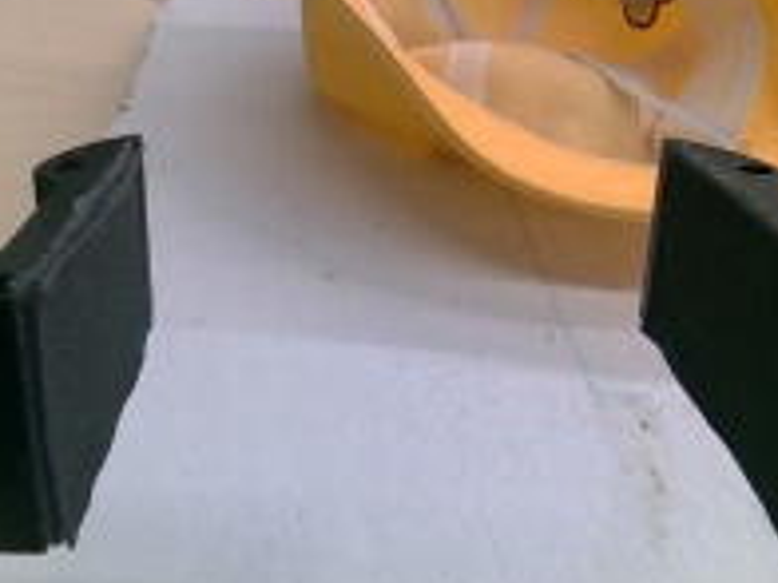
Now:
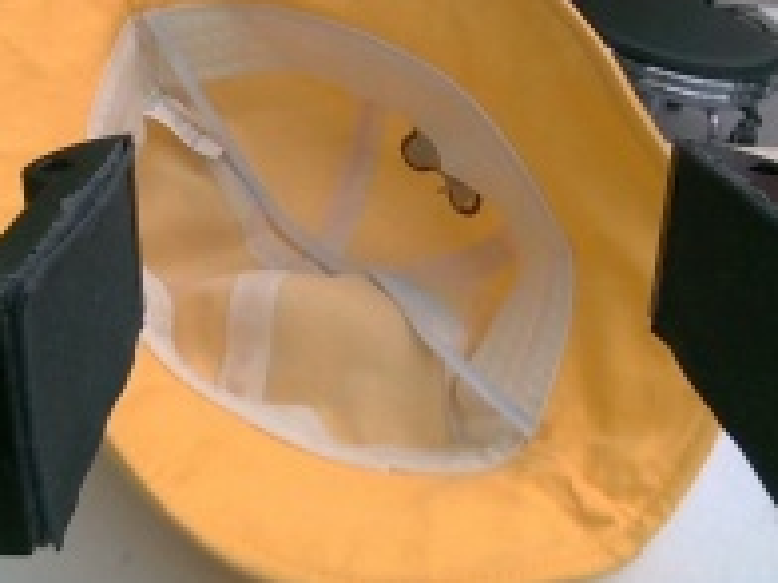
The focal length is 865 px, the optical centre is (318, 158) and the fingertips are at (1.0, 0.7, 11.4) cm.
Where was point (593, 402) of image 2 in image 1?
out of view
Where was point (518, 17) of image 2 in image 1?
out of view
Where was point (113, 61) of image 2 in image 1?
out of view
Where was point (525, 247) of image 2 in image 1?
[712, 29]
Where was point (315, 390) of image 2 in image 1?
[526, 127]
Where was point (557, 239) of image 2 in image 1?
[747, 9]
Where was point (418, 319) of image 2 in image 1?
[616, 78]
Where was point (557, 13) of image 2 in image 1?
out of view
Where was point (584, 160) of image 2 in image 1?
out of view
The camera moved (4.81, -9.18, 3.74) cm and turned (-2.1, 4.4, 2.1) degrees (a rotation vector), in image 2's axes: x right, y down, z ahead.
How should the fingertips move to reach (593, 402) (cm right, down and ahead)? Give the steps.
Same point in image 1: out of view, so can't triangulate
Depth by eye ≈ 23.4 cm
Right of the camera = (x - centre x) * depth / focal length = (593 - 318) * 23.4 / 865 = 7.4 cm
Down from the camera = (y - centre y) * depth / focal length = (402 - 158) * 23.4 / 865 = 6.6 cm
From the fingertips = (right, down, depth) - fingertips = (7.4, 6.6, 23.4) - (1.0, 0.7, 11.4) = (6.4, 5.9, 12.0) cm
Between the fingers? no
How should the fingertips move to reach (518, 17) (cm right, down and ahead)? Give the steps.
Same point in image 1: out of view, so can't triangulate
Depth by eye ≈ 26.5 cm
Right of the camera = (x - centre x) * depth / focal length = (518 - 318) * 26.5 / 865 = 6.1 cm
Down from the camera = (y - centre y) * depth / focal length = (17 - 158) * 26.5 / 865 = -4.3 cm
From the fingertips = (right, down, depth) - fingertips = (6.1, -4.3, 26.5) - (1.0, 0.7, 11.4) = (5.1, -5.0, 15.1) cm
Between the fingers? no
